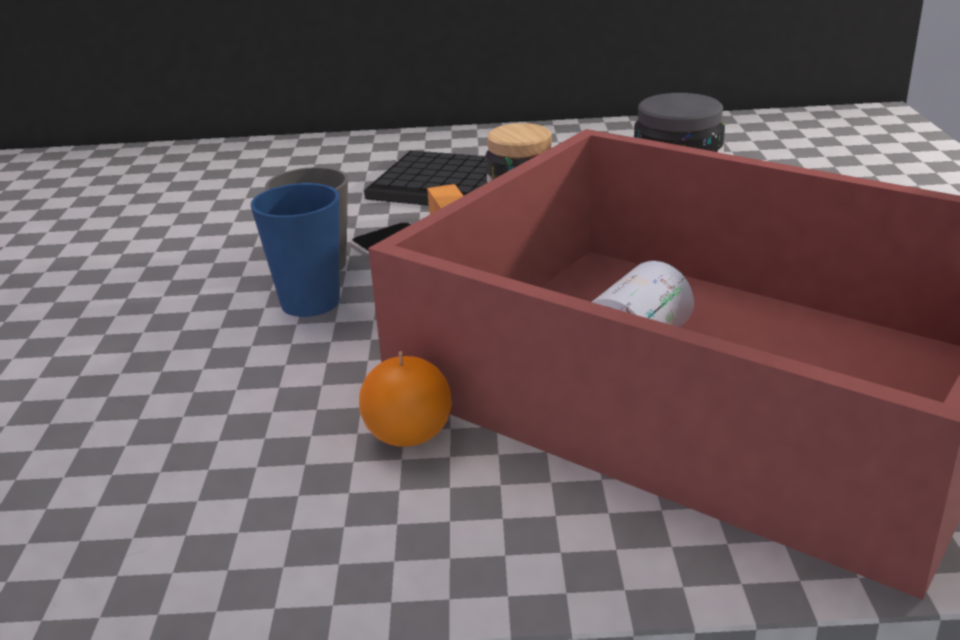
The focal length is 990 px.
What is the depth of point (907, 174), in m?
1.095
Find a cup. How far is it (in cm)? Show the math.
Pixel: (301, 245)
Endpoints: (293, 184), (298, 316)
Apparent size = √((298 − 293)² + (316 − 184)²) = 132 px
True size ≈ 11.8 cm
Depth = focal length × true size / apparent size = 990 × 11.8 / 132 = 88.5 cm
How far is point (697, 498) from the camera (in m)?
0.620
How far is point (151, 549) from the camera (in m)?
0.618
